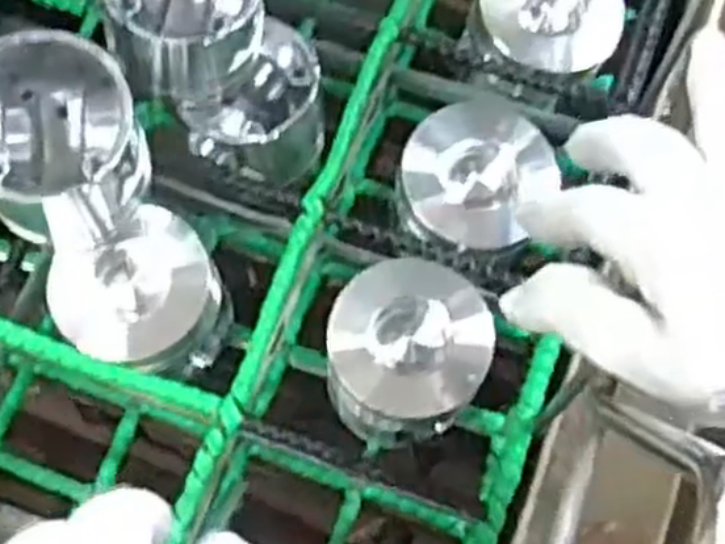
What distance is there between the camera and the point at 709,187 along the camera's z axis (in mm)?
386

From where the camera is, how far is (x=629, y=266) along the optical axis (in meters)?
0.374

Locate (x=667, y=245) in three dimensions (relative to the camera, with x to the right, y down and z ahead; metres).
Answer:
(0.116, -0.010, 0.373)

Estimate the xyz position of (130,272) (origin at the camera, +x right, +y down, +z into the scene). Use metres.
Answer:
(-0.140, 0.000, 0.586)

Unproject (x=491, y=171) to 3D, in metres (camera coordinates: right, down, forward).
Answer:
(0.080, -0.062, 0.606)

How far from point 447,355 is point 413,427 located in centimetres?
5.8

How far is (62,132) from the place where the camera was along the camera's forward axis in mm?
560

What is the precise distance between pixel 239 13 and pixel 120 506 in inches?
12.46

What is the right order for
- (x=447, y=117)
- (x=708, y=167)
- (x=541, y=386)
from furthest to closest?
(x=447, y=117) > (x=541, y=386) > (x=708, y=167)

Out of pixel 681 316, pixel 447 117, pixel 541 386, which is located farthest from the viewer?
pixel 447 117

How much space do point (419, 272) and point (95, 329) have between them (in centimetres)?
19.6

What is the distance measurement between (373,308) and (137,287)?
0.473ft

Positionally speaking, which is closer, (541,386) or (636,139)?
(636,139)

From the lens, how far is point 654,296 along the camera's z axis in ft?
1.194

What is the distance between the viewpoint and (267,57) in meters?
0.634

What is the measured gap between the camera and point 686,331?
0.353m

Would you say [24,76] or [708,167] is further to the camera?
[24,76]

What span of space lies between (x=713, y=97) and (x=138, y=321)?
349mm

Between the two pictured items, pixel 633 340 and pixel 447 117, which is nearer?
pixel 633 340

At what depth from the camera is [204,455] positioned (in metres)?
0.531

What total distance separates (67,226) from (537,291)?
0.307 m

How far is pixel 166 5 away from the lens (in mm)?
592

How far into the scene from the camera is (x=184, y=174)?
2.042ft
